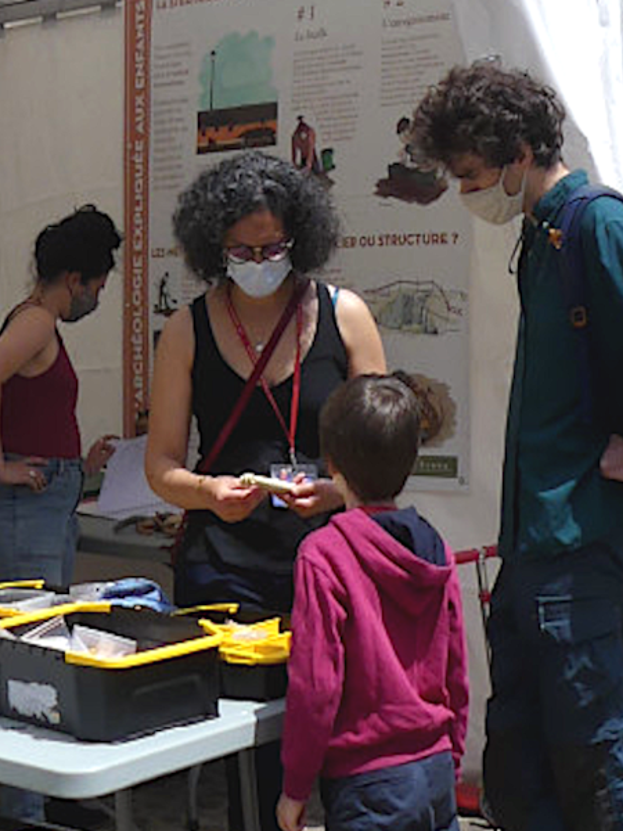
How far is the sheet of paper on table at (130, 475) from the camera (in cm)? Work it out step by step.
Endpoints: (80, 510), (180, 511)
Actual span ≈ 30.2 cm
Apparent span = √((180 − 80)² + (511 − 510)²) = 100 px
Focal length ≈ 1730 px
Depth = focal length × actual span ÷ apparent span = 1730 × 30.2 ÷ 100 = 522.5 cm
